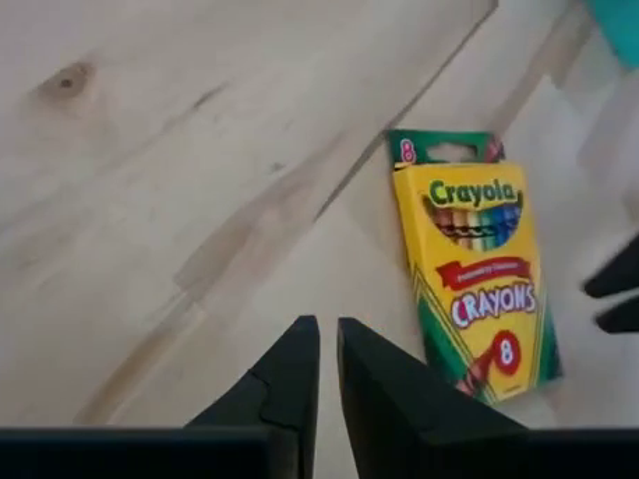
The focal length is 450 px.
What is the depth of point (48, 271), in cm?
12.0
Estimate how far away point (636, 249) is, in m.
0.166
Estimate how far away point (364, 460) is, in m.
0.083
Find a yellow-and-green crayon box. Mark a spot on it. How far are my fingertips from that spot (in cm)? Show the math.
Where the fingertips would meet: at (329, 333), depth ≈ 11.0 cm
Yellow-and-green crayon box: at (465, 201), depth ≈ 18.2 cm
Ahead = object depth − fingertip depth = 18.2 − 11.0 = 7.2 cm
Right of the fingertips ≈ 6.2 cm
Down from the fingertips ≈ -4.0 cm
Total distance = √(ahead² + right² + down²) = √(7.2² + 6.2² + (-4.0)²) = 10.3 cm
